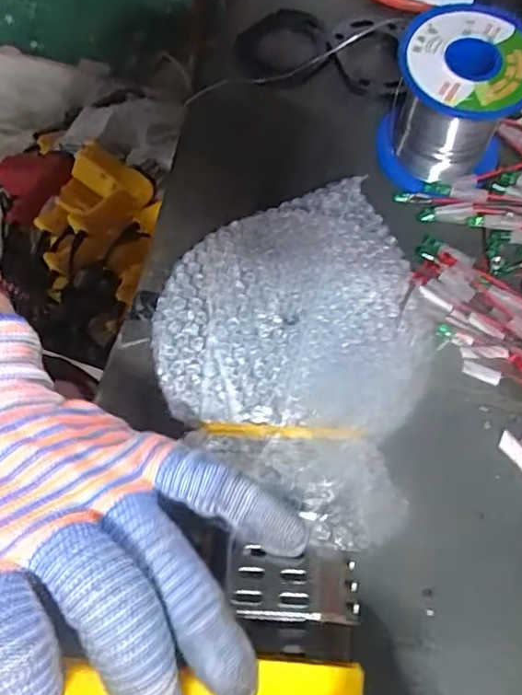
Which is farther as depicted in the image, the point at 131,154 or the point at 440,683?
the point at 131,154

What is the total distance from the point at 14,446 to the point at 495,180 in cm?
25.8

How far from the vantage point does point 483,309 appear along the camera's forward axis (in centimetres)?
27.7

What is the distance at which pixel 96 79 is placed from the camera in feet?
4.33

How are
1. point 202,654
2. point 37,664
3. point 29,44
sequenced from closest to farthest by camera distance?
point 37,664 < point 202,654 < point 29,44

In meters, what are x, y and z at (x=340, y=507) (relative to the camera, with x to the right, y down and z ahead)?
(0.027, 0.055, 0.198)

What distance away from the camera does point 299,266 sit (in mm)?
266

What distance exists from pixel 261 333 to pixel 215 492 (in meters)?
0.08

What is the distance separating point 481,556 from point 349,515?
0.268 feet

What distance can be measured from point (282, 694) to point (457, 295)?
188 mm

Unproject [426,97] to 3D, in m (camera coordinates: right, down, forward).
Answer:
(0.074, -0.112, 0.256)

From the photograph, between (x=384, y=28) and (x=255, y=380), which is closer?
(x=255, y=380)

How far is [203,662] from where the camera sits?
0.553 feet

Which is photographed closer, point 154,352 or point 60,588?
point 60,588

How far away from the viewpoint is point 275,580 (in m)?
0.19

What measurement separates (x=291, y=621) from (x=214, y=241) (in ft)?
0.56

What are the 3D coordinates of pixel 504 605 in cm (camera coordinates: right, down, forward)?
(10.0, 10.6, 23.5)

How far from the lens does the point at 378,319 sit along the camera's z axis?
0.26 m

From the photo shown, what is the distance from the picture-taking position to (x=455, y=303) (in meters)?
0.28

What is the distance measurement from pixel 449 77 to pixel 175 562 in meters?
0.23

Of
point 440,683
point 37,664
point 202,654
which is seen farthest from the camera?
point 440,683

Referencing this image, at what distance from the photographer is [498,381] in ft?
0.88

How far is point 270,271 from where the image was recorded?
26.9cm
